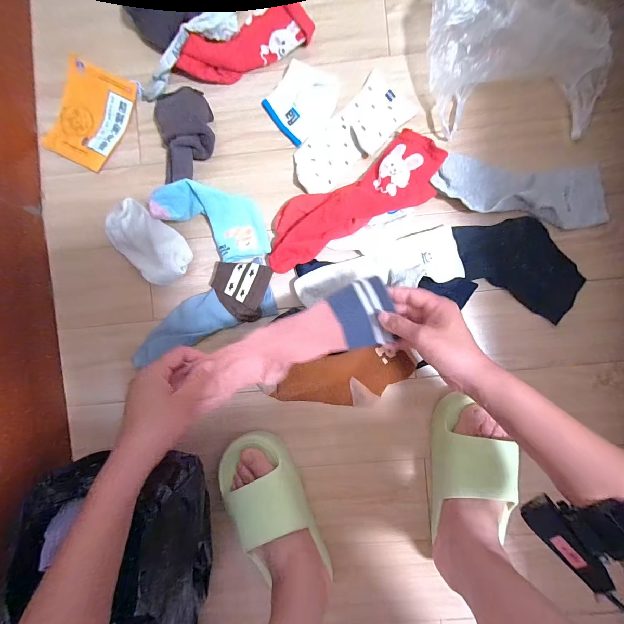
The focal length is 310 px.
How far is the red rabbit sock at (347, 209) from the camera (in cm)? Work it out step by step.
Edge pixels: (268, 262), (447, 152)
Physical span ≈ 30.4 cm
Span in pixels = √((447 − 268)² + (262 − 152)²) = 210 px
Depth = focal length × physical span ÷ span in pixels = 310 × 30.4 ÷ 210 = 44.9 cm
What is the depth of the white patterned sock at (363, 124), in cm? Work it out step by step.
Edge pixels: (399, 92), (303, 191)
Physical span ≈ 20.6 cm
Span in pixels = √((399 − 303)² + (191 − 92)²) = 138 px
Depth = focal length × physical span ÷ span in pixels = 310 × 20.6 ÷ 138 = 46.3 cm
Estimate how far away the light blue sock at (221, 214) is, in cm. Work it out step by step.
Edge pixels: (163, 185), (269, 253)
Physical span ≈ 18.3 cm
Span in pixels = √((269 − 163)² + (253 − 185)²) = 126 px
Depth = focal length × physical span ÷ span in pixels = 310 × 18.3 ÷ 126 = 45.0 cm
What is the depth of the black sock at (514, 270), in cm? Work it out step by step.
Edge pixels: (453, 227), (578, 294)
Physical span ≈ 21.1 cm
Span in pixels = √((578 − 453)² + (294 − 227)²) = 142 px
Depth = focal length × physical span ÷ span in pixels = 310 × 21.1 ÷ 142 = 46.1 cm
